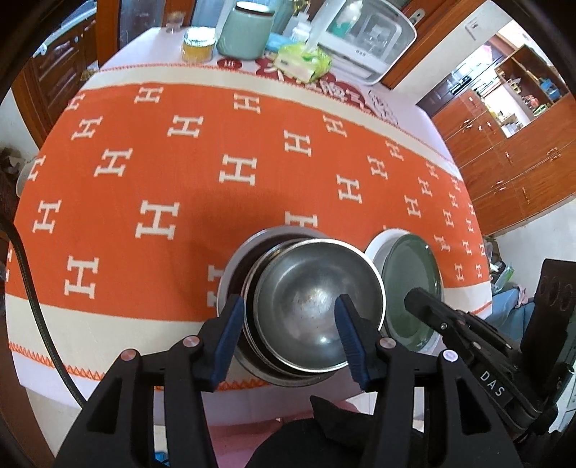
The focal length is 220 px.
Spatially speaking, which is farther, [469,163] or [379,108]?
[469,163]

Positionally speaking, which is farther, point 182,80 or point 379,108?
point 379,108

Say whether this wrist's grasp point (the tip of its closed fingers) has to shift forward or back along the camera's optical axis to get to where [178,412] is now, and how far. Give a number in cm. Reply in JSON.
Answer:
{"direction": "back", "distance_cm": 8.7}

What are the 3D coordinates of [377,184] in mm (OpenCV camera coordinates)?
(166, -110, 371)

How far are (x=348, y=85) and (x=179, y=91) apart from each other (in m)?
0.462

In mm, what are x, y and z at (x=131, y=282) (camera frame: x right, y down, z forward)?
(-157, 39, 184)

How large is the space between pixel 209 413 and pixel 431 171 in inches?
27.87

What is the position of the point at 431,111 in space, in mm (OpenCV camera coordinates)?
(1966, -1805, 2121)

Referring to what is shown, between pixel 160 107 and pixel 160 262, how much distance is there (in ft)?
0.797

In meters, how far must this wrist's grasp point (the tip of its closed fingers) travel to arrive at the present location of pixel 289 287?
0.051

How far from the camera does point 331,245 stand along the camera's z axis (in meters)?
0.187

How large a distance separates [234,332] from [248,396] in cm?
15.4

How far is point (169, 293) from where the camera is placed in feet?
0.647

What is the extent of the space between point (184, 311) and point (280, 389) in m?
0.134

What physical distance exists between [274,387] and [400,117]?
0.758 m

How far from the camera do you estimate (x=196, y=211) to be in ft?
0.765

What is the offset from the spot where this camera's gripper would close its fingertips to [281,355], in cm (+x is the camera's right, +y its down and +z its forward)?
(-0.3, 5.0, 2.4)

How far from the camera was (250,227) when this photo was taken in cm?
25.3

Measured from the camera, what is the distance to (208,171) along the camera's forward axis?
25.3 cm

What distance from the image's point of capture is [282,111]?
0.340m

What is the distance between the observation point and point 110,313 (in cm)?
16.4

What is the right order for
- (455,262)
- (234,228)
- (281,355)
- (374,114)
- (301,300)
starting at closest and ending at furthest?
(281,355) → (301,300) → (234,228) → (455,262) → (374,114)

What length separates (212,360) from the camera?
71 mm

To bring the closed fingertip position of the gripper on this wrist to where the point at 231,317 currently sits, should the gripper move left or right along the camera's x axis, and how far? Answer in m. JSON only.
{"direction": "left", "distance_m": 0.025}

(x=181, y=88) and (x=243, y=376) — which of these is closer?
(x=243, y=376)

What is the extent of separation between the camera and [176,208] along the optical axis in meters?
0.225

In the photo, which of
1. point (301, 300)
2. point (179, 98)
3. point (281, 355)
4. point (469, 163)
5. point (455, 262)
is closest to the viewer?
point (281, 355)
